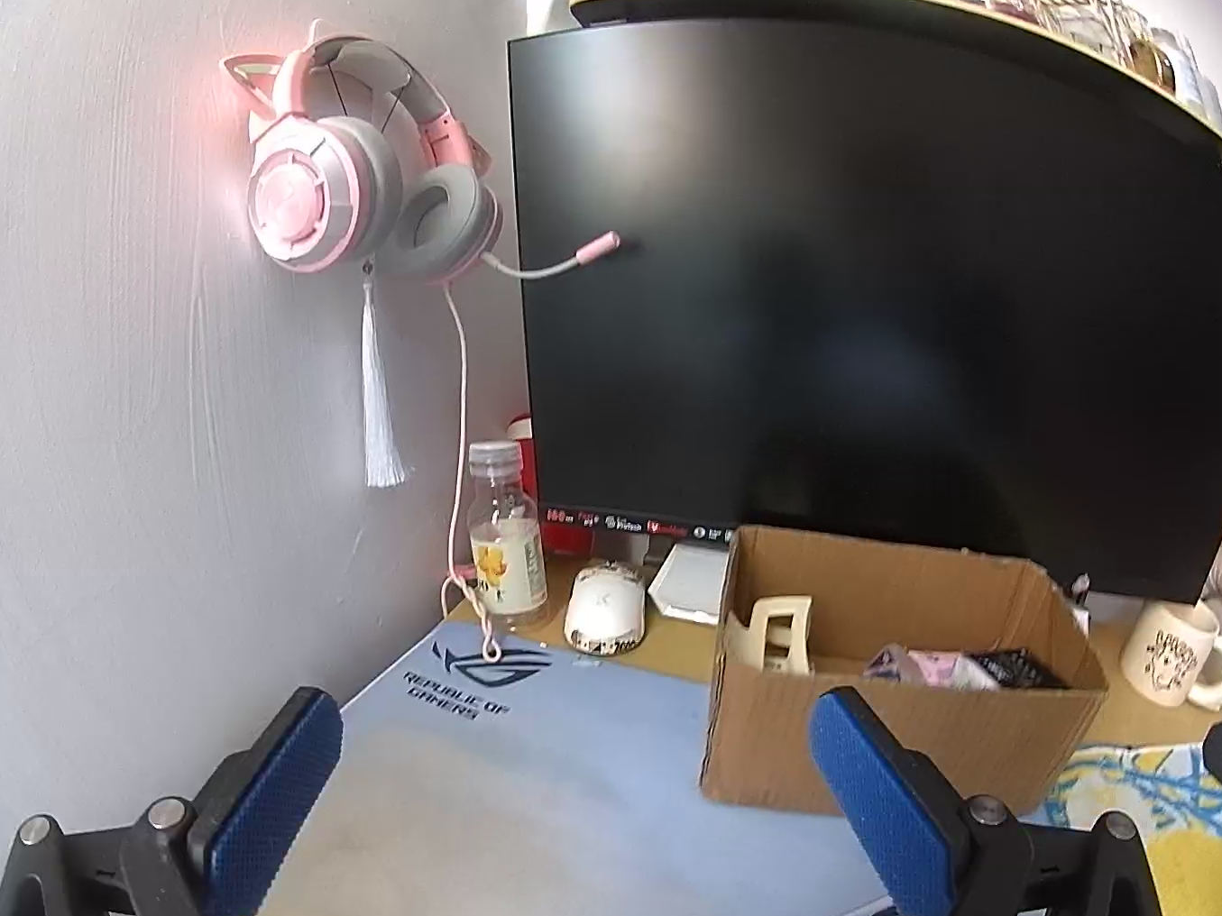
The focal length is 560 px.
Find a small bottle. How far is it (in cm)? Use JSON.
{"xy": [506, 545], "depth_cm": 42.0}
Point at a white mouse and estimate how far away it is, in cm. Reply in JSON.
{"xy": [607, 602], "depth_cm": 43.0}
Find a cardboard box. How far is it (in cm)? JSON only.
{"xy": [1002, 745], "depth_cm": 20.3}
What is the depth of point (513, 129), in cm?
29.2
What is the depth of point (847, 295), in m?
0.282
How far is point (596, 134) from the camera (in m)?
0.281
